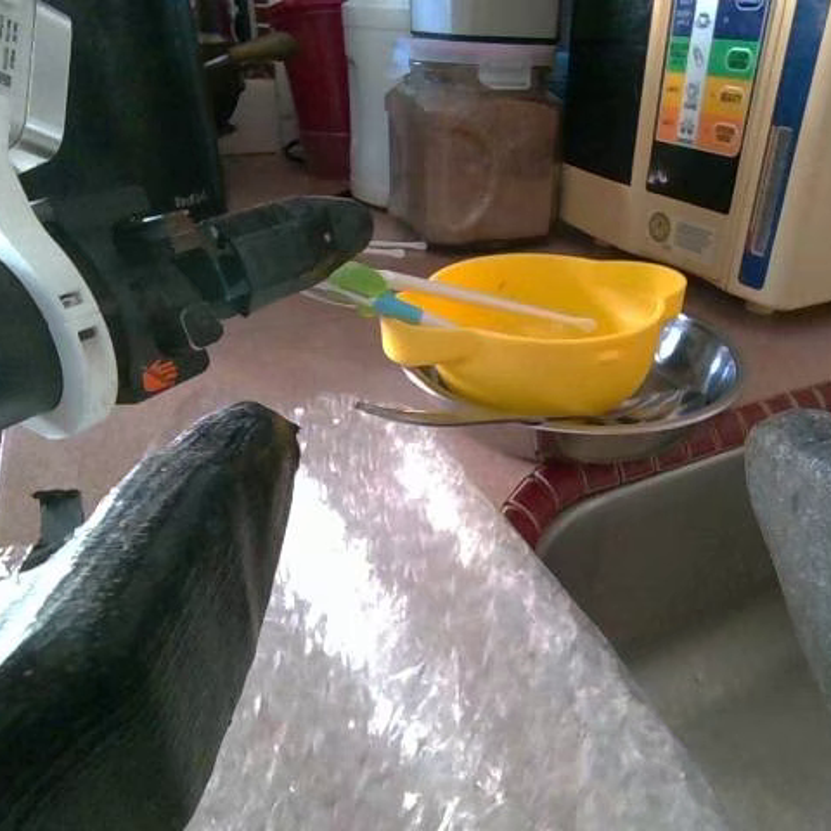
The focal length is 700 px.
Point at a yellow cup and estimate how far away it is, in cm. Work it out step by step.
Position in the image: (511, 362)
Edges: (381, 334), (658, 334)
Span in the image = 658 - 381 = 277 px
True span: about 11.5 cm
Distance = focal length * true span / span in the image = 700 * 11.5 / 277 = 29.1 cm
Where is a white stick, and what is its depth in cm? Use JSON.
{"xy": [399, 281], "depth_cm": 29.9}
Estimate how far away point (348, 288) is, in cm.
28.0
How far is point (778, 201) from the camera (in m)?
0.385
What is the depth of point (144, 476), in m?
0.073
